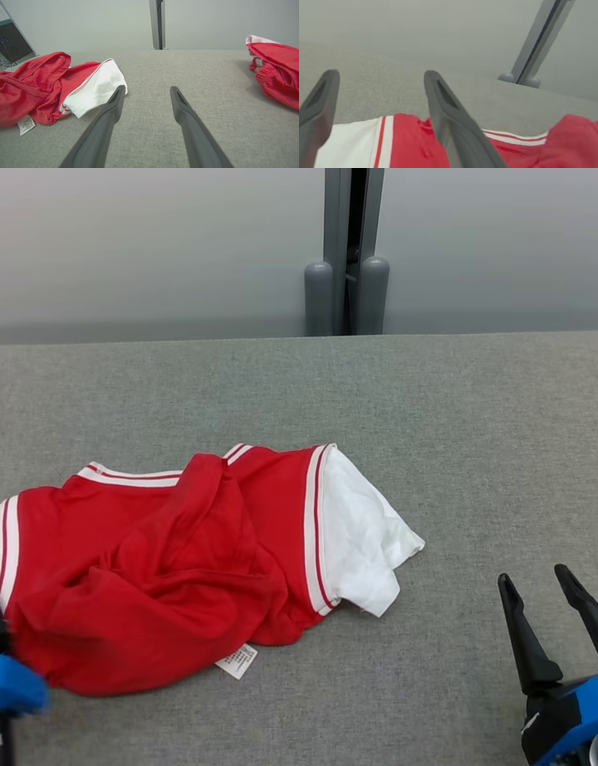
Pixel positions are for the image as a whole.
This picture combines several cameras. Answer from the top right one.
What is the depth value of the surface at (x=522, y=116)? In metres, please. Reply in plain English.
The surface at (x=522, y=116) is at a depth of 0.355 m.
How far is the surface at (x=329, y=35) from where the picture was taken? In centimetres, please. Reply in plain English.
The surface at (x=329, y=35) appears at a camera distance of 65.9 cm.
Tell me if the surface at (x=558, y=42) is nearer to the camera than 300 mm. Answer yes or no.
No.
